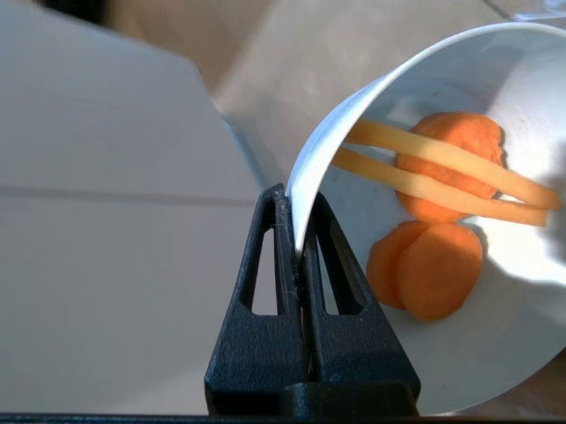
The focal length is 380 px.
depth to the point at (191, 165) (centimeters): 52.6
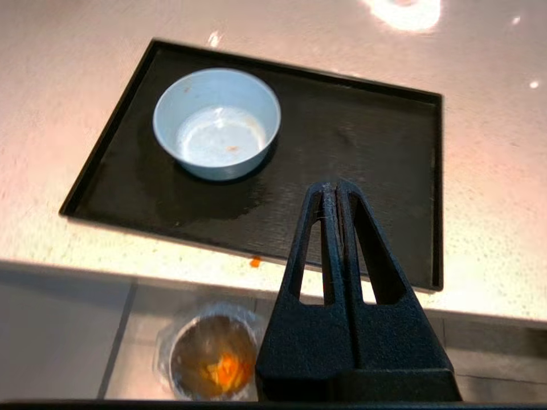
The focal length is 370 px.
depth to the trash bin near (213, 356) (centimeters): 90.4
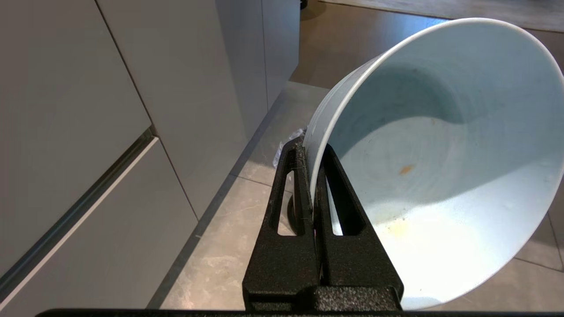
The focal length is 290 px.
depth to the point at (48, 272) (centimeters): 38.4
